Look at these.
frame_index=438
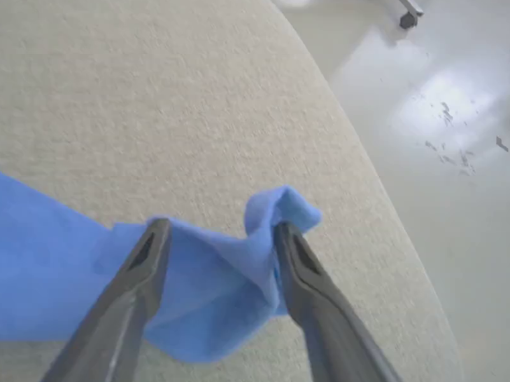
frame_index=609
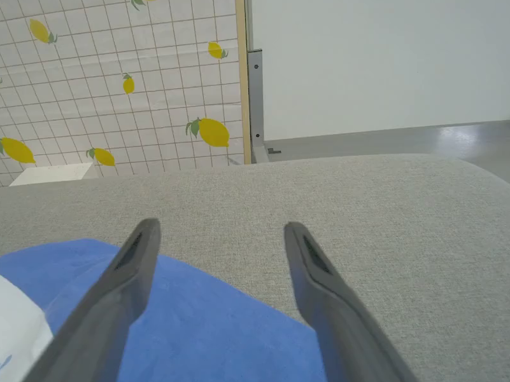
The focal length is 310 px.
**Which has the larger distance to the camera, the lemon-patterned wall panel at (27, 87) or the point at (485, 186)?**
lemon-patterned wall panel at (27, 87)

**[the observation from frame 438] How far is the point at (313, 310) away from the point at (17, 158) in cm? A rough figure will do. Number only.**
16

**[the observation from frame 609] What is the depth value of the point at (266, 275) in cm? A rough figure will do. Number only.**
24

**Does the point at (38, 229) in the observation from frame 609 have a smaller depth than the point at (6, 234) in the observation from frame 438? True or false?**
false

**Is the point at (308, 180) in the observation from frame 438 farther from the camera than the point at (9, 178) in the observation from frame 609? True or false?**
false

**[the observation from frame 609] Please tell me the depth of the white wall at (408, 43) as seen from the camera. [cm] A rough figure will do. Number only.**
97

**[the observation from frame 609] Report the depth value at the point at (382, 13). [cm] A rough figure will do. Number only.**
91

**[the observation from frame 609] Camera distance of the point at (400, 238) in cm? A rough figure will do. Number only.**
28

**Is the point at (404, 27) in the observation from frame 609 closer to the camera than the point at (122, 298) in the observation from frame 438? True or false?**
false

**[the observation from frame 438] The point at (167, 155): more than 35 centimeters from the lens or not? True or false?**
false

